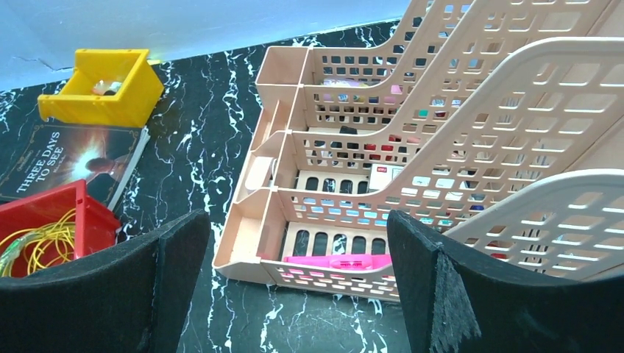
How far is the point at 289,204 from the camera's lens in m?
0.372

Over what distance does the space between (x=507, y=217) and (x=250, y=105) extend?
0.453m

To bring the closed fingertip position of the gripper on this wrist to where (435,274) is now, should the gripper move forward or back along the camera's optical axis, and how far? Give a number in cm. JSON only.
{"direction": "back", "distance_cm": 5.6}

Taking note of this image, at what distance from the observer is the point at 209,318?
0.367 m

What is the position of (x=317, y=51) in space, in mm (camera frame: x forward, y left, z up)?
(471, -7, 189)

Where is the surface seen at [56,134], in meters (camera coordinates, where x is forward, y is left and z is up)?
(0.528, 0.429, 0.075)

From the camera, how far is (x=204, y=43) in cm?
62.9

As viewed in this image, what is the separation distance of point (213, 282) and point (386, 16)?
580 mm

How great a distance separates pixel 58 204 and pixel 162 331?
0.403 m

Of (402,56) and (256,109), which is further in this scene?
(256,109)

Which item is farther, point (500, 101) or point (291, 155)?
point (291, 155)

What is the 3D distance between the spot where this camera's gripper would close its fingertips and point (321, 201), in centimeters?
21.1

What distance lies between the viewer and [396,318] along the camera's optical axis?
13.69 inches

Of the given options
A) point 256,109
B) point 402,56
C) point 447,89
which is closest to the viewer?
point 447,89

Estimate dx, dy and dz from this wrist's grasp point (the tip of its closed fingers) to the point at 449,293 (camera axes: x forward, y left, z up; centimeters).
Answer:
(-6.5, -4.4, -1.3)

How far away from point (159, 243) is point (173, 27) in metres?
0.629

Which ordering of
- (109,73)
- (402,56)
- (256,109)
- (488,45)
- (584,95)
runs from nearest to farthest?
(584,95) < (488,45) < (402,56) < (256,109) < (109,73)

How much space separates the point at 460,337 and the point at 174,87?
623 millimetres

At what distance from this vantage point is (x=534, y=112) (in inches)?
7.88

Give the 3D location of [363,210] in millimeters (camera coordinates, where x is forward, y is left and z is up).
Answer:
(359, -57, -35)

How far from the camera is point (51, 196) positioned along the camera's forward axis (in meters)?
0.388

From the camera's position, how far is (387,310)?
1.158ft

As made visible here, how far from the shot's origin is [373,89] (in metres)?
0.411

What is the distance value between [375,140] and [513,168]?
152 mm

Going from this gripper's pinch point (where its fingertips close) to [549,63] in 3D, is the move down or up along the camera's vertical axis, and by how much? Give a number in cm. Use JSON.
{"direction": "up", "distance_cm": 8.1}

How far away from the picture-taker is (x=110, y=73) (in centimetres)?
56.9

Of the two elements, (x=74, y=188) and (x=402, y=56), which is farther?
(x=74, y=188)
